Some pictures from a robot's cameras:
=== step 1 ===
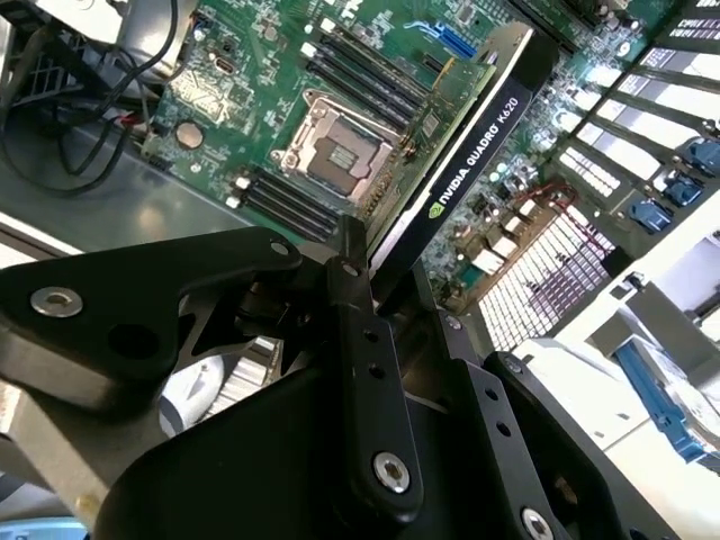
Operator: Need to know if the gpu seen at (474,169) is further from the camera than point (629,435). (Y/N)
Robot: N.
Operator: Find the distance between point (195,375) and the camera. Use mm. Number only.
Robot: 468
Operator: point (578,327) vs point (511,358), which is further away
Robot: point (578,327)
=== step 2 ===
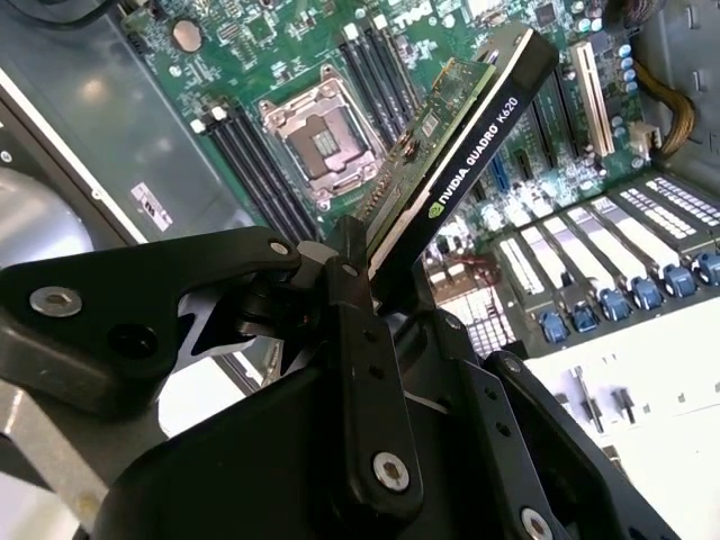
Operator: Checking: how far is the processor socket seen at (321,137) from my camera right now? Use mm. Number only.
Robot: 354
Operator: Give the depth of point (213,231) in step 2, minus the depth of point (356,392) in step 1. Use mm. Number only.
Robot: 260
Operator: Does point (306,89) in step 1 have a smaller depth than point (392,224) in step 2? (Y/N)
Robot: N.
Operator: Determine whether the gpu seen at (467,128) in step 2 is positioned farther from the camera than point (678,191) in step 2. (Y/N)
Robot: N.
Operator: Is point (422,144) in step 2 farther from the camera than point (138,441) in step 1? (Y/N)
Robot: Y.
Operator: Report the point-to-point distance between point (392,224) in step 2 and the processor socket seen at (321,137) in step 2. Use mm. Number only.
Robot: 243
